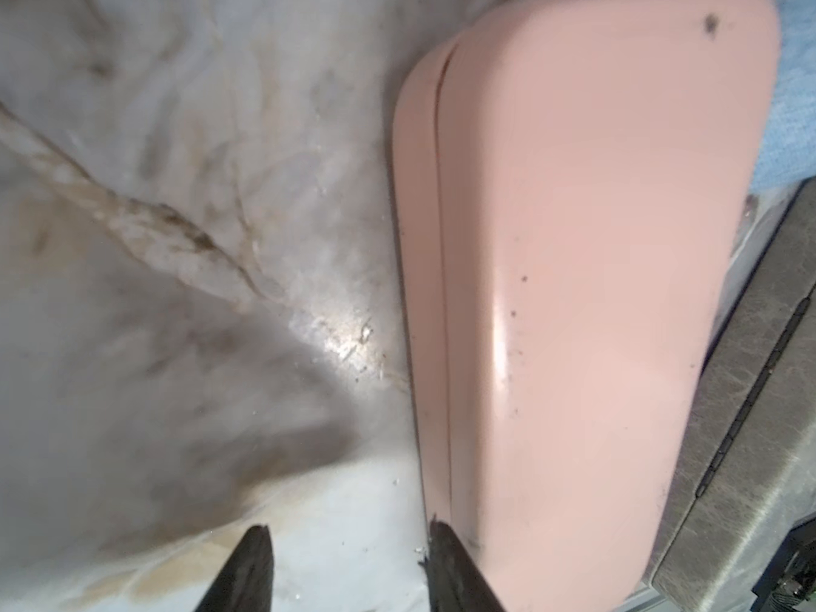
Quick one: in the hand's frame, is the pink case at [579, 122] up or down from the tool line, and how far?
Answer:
up 8.4 cm
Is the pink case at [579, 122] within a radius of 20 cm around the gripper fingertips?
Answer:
yep
